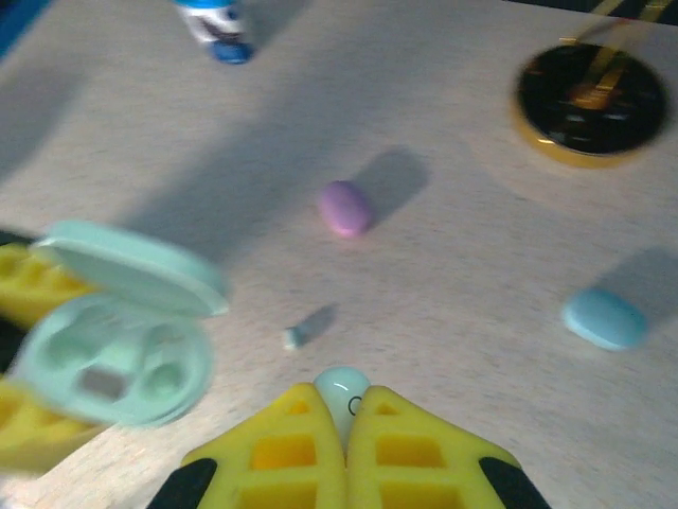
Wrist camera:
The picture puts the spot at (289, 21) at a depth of 54.7 centimeters.
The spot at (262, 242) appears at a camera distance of 42.3 centimeters.
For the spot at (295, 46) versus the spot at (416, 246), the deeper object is the spot at (295, 46).
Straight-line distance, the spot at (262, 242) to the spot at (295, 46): 27.7 centimeters.
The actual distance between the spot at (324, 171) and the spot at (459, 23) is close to 26.8 centimeters.
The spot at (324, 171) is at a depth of 45.0 centimeters.
